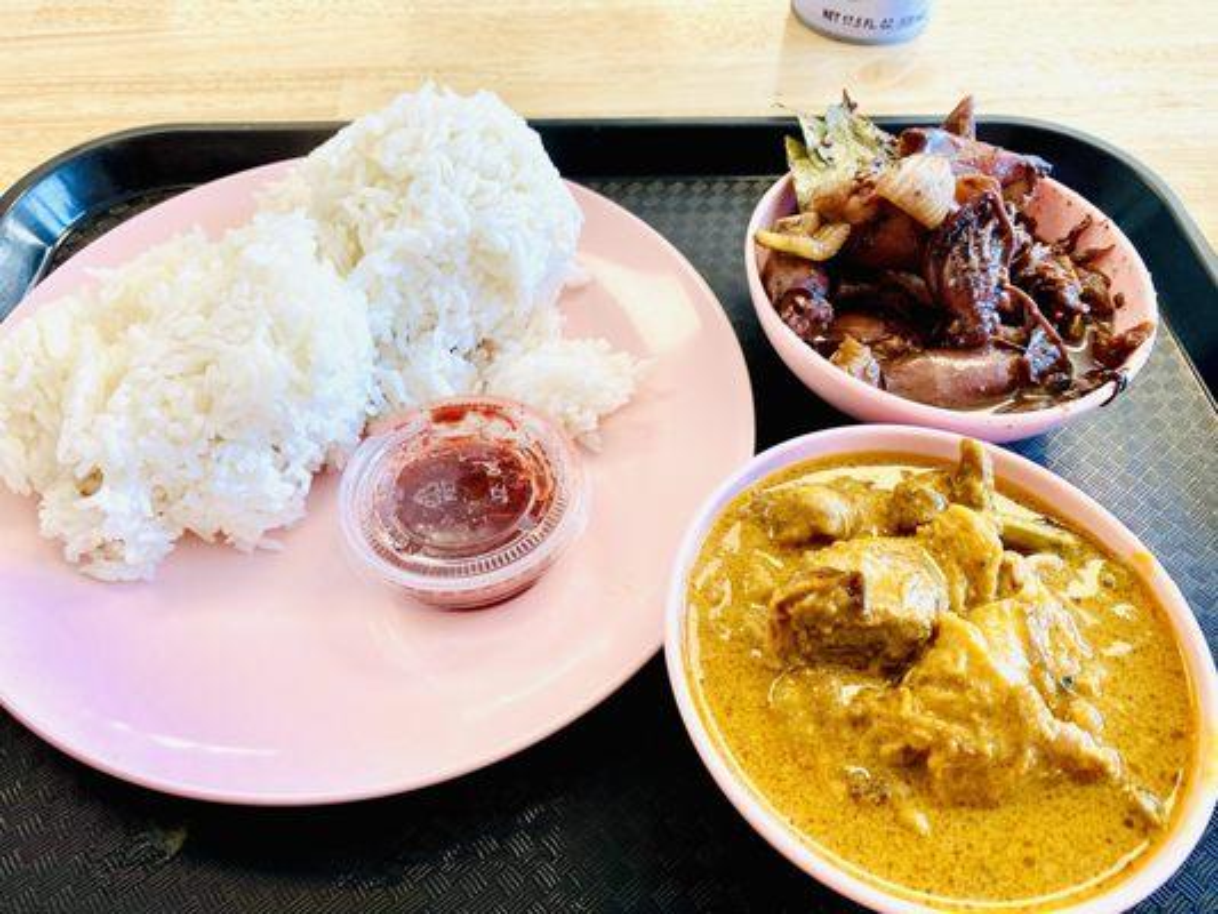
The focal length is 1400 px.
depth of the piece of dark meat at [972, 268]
0.398m
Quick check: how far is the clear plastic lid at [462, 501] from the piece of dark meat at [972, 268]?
0.160m
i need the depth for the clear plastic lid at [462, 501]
0.399m
